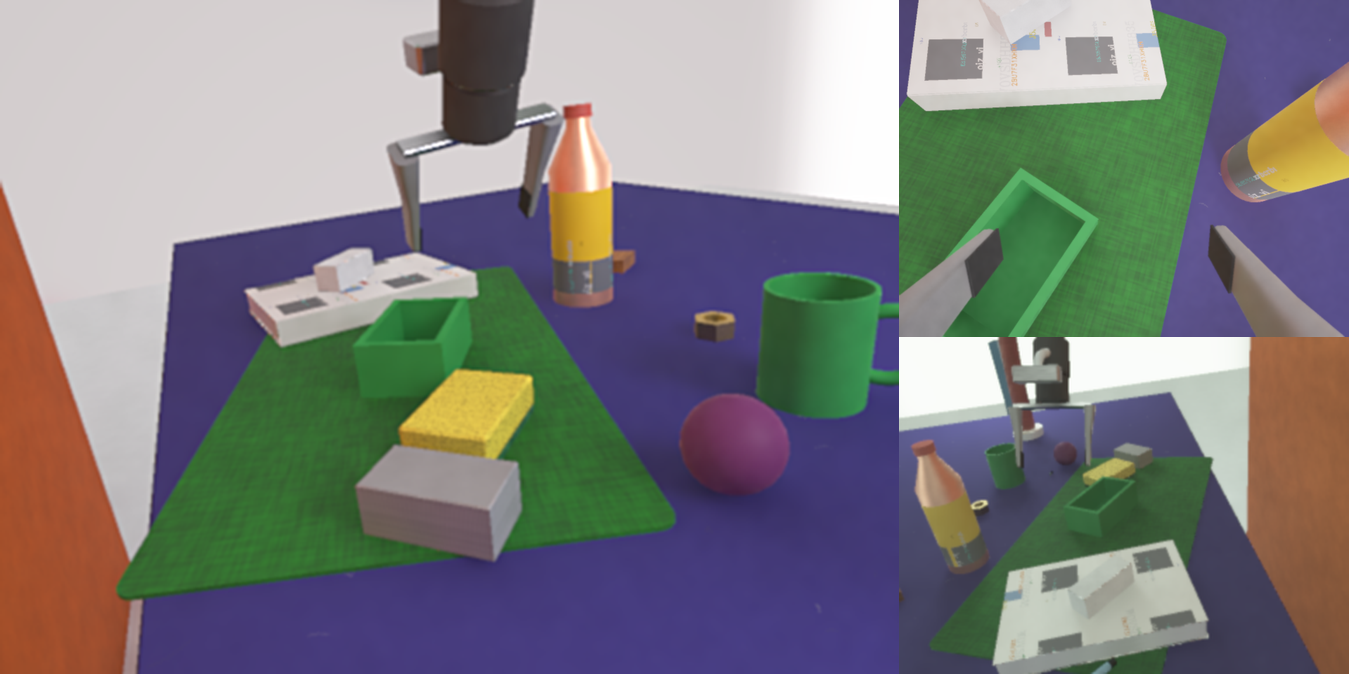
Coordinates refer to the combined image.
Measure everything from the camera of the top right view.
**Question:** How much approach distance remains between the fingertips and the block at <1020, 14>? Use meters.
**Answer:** 0.157 m ahead.

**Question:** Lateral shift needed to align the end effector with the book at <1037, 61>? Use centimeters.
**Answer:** I'd say 7.6 cm left.

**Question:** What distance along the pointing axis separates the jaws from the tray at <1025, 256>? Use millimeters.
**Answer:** Roughly 82 mm ahead of the tips.

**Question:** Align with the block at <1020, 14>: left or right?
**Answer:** Pretty sure it's left.

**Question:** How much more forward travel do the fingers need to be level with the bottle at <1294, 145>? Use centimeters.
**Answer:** 5.9 cm or so.

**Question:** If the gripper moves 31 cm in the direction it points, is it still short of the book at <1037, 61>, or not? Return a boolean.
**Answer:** false

